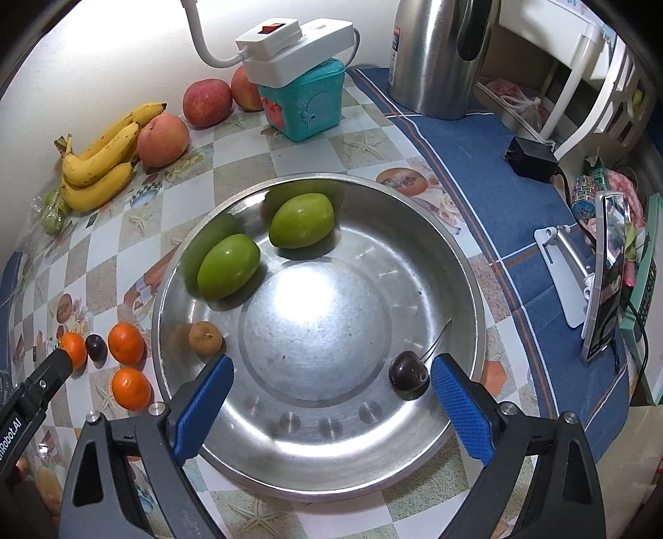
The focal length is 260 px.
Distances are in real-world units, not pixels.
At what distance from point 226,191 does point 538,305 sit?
320 mm

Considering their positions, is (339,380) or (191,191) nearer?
(339,380)

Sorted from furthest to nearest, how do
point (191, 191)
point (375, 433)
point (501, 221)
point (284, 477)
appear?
point (191, 191) > point (501, 221) > point (375, 433) > point (284, 477)

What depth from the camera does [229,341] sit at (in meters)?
0.179

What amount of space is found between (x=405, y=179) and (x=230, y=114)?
0.871 feet

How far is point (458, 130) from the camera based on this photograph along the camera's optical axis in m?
0.259

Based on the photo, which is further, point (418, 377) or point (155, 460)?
point (418, 377)

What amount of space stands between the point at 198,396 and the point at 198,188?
0.229 m

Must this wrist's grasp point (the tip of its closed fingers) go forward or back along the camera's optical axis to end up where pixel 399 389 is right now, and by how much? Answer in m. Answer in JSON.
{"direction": "forward", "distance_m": 0.024}

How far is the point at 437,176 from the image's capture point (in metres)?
0.228

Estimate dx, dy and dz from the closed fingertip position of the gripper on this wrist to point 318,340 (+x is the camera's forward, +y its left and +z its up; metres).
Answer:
(0.049, 0.010, -0.003)

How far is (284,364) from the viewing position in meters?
0.173

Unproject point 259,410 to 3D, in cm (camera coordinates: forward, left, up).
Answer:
(16.1, 5.0, -8.9)

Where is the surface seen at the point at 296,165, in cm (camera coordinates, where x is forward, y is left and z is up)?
(23.5, 3.4, 12.1)

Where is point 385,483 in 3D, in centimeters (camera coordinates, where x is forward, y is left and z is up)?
(11.4, -3.3, -11.7)

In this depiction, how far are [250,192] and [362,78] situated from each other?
305mm

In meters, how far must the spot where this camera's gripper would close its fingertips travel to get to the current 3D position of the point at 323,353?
0.048

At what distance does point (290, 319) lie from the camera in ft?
0.605

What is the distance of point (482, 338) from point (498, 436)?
9.9cm

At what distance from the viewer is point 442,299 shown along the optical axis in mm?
173

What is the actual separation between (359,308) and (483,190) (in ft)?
0.618

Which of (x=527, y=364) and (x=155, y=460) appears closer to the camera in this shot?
(x=155, y=460)

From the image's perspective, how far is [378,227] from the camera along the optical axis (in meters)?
0.197

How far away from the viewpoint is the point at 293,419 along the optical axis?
159 mm

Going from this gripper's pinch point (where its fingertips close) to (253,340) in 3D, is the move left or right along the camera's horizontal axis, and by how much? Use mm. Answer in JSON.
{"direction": "left", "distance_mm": 58}

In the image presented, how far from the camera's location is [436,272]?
0.578ft

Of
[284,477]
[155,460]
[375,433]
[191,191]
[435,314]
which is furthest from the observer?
[191,191]
